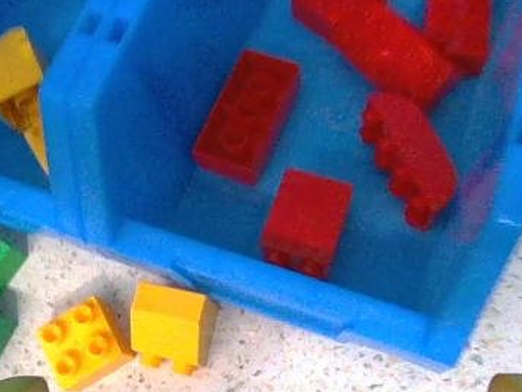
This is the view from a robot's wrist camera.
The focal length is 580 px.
How far back from the lens is the yellow brick at pixel 83,343?
Options: 2.055 metres | 0.261 metres | 1.033 metres | 0.519 metres
0.261 metres

How wide must the gripper open to fit around the yellow brick at pixel 83,343?
Options: 0.068 metres | 0.033 metres
0.033 metres

Ignore everything else; how wide is the red lego brick at pixel 251,110?
Options: 0.035 metres | 0.324 metres | 0.154 metres | 0.073 metres
0.035 metres

how long the red lego brick at pixel 251,110 is?
Options: 0.124 metres | 0.236 metres | 0.066 metres
0.066 metres

The red lego brick at pixel 251,110 — depth?
Options: 1.296 metres | 0.289 metres | 0.786 metres | 0.476 metres
0.289 metres

